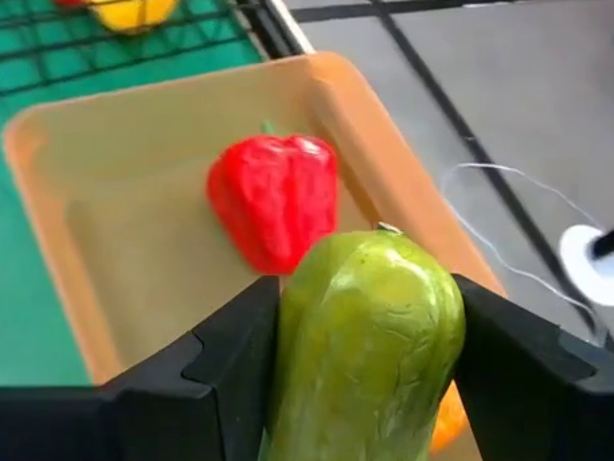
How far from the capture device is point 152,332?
0.763 feet

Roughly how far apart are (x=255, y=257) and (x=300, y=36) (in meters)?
0.203

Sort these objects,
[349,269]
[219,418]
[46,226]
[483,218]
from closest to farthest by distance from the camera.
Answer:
[219,418], [349,269], [46,226], [483,218]

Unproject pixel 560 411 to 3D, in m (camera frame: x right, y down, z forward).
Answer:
(0.037, 0.026, 0.061)

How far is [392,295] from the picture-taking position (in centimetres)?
8.0

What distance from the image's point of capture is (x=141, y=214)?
0.844ft

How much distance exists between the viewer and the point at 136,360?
22.5cm

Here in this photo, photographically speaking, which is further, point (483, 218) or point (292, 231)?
point (483, 218)

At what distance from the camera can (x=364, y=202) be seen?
29.5cm

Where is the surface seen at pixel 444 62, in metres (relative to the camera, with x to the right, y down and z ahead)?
(0.568, -0.696, 1.770)

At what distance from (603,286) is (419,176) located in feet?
5.076

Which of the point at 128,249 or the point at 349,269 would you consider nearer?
the point at 349,269

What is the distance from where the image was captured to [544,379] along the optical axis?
6.5 centimetres

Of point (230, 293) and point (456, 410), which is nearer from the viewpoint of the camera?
point (456, 410)

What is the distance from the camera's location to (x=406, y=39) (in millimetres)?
1763

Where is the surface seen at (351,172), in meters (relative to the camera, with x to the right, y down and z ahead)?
(0.030, -0.040, 0.297)

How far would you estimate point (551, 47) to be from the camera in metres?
2.068

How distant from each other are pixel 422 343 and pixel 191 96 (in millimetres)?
196

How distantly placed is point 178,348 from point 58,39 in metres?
0.302

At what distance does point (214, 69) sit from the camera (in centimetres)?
31.7

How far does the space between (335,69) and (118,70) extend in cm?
14.6

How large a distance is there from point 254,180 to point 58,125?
92mm

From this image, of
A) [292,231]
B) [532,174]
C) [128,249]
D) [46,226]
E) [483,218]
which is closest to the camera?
[46,226]
